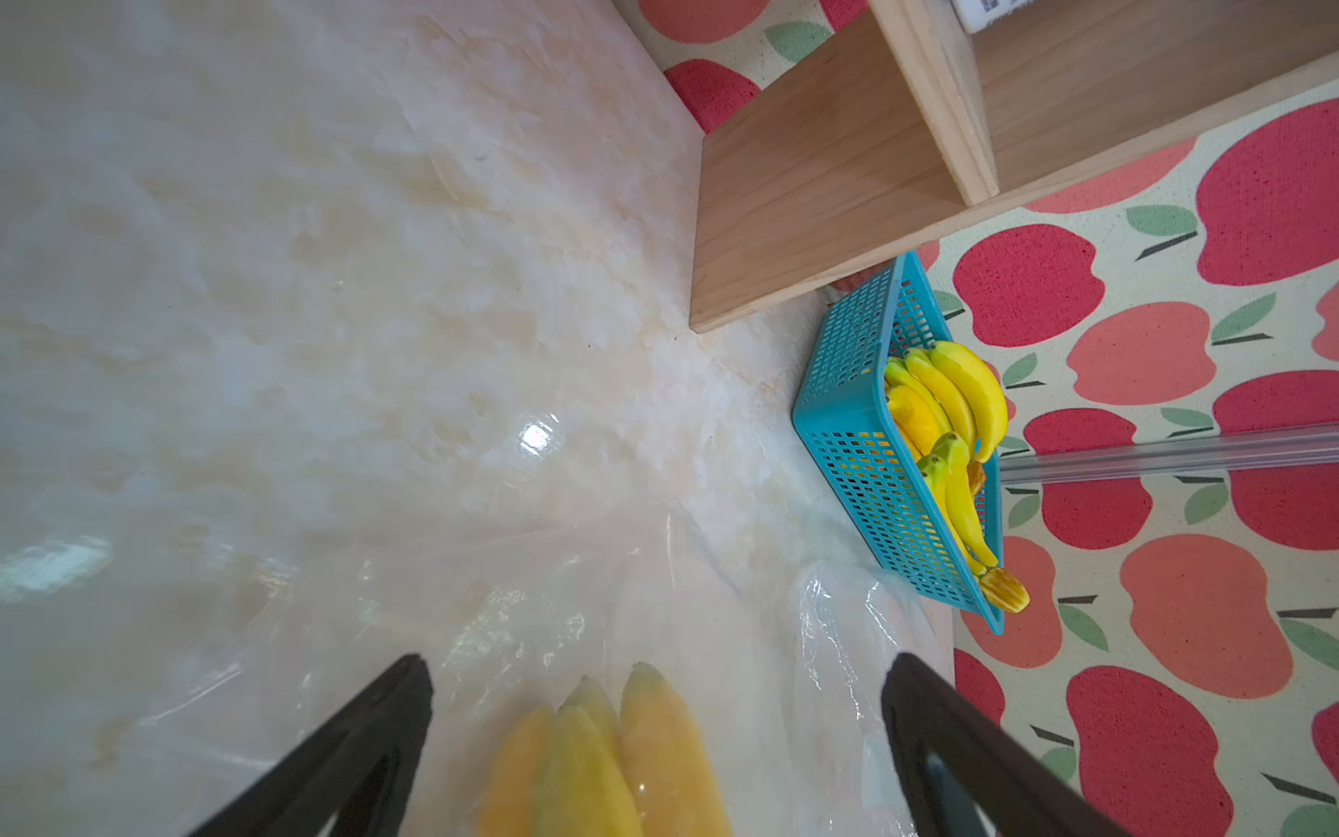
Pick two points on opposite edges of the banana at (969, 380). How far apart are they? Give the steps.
Actual size ~ 13.5 cm
Edges: (952, 342), (998, 444)
Size in pixels = sqrt((998 - 952)**2 + (444 - 342)**2) = 112 px
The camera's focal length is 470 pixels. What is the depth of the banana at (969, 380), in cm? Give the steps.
Depth = focal length * actual size / size in pixels = 470 * 13.5 / 112 = 56.7 cm
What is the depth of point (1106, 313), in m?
0.562
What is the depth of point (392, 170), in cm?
23.7
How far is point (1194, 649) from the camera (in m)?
0.589
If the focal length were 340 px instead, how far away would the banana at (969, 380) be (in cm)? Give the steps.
Depth = focal length * actual size / size in pixels = 340 * 13.5 / 112 = 41.0 cm
